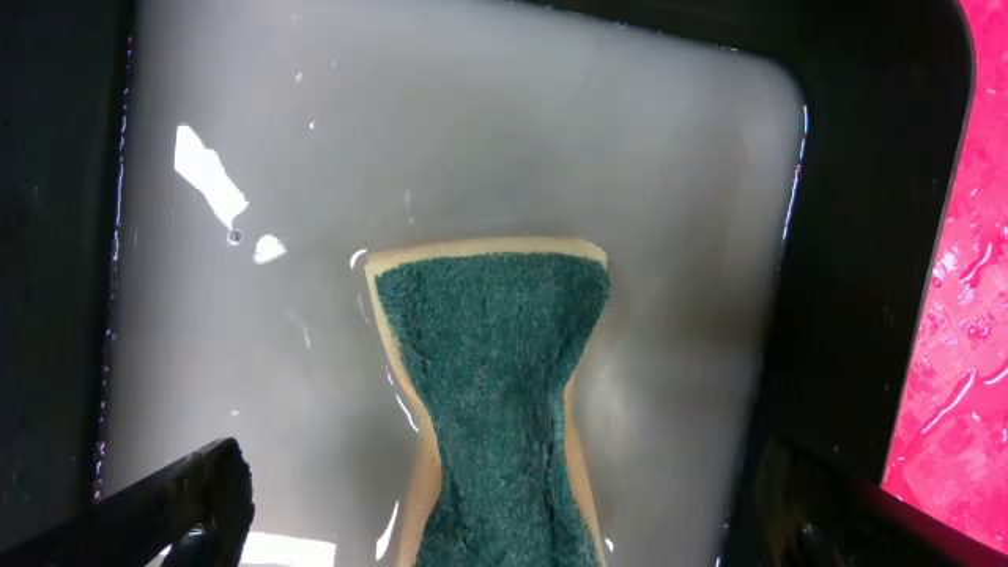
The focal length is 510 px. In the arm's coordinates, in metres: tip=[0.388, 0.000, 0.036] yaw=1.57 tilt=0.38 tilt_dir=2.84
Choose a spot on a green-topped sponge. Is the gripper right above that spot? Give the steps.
Green-topped sponge: pixel (496, 394)
Going straight down, the gripper lands at: (490, 428)
Error right in the picture ~ 0.001 m
Error up in the picture ~ 0.008 m
Picture right, in the arm's axes = (cos(yaw), sin(yaw)) = (cos(1.57), sin(1.57)) = (0.001, 1.000)
Picture up, in the arm's axes = (-sin(yaw), cos(yaw)) = (-1.000, 0.001)
Move = error right * picture right + error up * picture up = 0.001 * (0.001, 1.000) + 0.008 * (-1.000, 0.001) = (-0.008, 0.001) m
Goal = tip + move = (0.388, 0.000) + (-0.008, 0.001) = (0.380, 0.001) m
Length of the move = sqrt((-0.008)**2 + 0.001**2) = 0.008 m
Lined up (within 0.02 m)? 0.008 < 0.02, so yes
